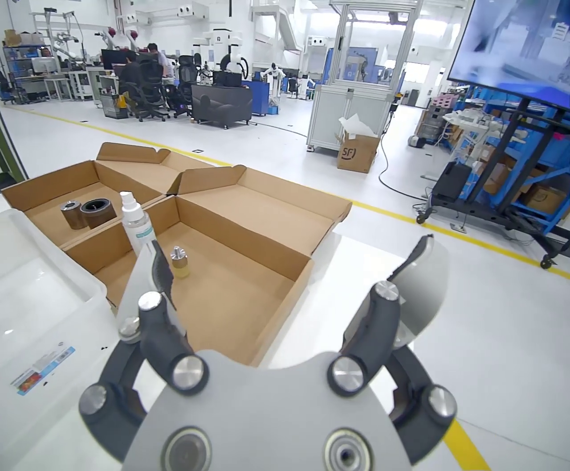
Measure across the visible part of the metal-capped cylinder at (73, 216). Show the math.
True size ≈ 6.1 cm
Edge pixels: (69, 201), (78, 229)
Size in the image = √((78 − 69)² + (229 − 201)²) = 29 px
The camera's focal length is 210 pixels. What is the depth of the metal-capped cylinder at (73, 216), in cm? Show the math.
Distance from the camera = focal length × true size / size in the image = 210 × 6.1 / 29 = 44.2 cm
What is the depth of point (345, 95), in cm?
231.1
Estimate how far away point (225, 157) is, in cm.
246.4
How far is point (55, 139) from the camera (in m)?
2.47
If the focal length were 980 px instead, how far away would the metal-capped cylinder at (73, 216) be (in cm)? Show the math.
Distance from the camera = focal length × true size / size in the image = 980 × 6.1 / 29 = 206.1 cm
